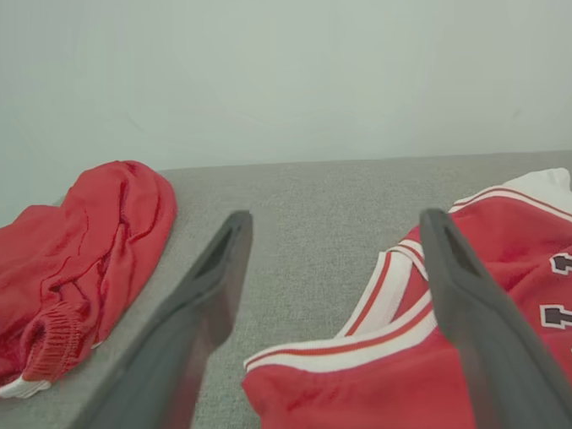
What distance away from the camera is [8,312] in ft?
0.841

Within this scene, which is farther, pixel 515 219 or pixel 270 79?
pixel 270 79

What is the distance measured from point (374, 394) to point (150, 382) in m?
0.126

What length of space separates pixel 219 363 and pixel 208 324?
0.557 feet

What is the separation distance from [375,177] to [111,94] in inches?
17.19

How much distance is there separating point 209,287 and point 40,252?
315mm

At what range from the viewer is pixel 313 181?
0.419m

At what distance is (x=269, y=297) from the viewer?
276mm

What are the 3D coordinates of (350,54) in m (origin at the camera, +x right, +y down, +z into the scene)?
(0.092, -0.227, 0.568)

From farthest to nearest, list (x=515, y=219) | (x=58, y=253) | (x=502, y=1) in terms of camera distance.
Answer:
1. (x=502, y=1)
2. (x=58, y=253)
3. (x=515, y=219)

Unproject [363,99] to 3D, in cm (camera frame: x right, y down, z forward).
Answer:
(11.6, -17.1, 59.5)

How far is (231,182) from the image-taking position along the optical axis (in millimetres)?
446

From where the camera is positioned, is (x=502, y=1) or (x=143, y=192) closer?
(x=143, y=192)

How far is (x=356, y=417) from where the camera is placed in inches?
6.25

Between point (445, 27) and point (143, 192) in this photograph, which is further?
point (445, 27)

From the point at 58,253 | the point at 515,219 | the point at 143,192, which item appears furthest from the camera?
the point at 143,192

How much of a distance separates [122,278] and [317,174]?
8.65 inches

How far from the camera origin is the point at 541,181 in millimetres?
304

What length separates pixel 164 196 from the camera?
385 millimetres

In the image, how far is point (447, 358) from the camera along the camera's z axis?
17.8cm

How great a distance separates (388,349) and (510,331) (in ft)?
0.427

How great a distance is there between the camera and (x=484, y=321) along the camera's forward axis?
0.075 m

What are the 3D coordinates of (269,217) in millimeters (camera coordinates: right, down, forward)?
(-13, 3, 364)
